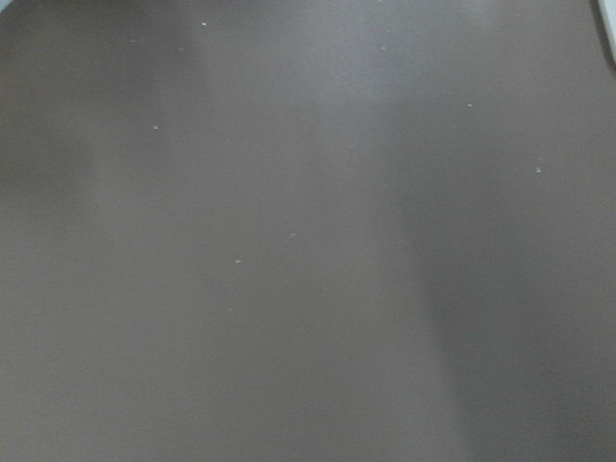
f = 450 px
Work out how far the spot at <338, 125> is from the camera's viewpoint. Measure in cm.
44.0
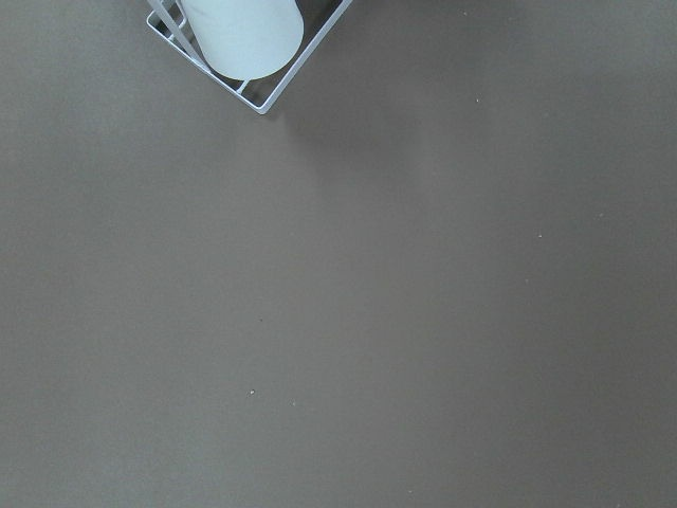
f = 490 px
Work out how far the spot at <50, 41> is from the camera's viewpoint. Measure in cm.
46.7
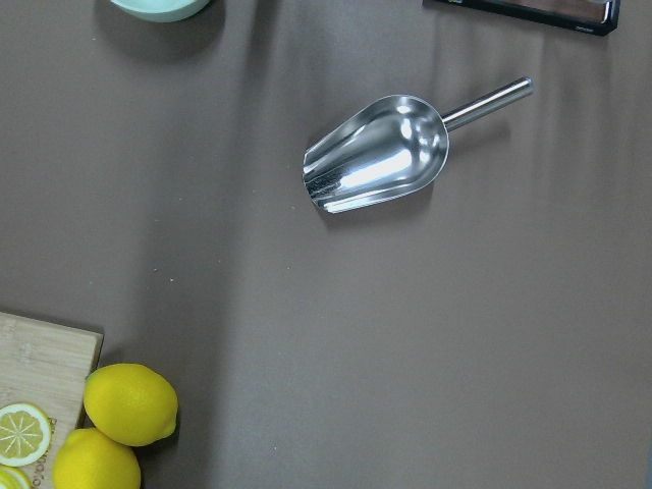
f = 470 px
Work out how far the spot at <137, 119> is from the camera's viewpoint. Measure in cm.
48.7
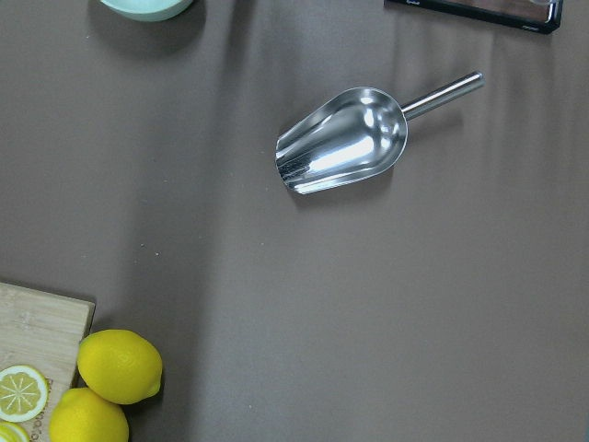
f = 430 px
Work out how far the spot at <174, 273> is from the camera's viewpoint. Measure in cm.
48.0
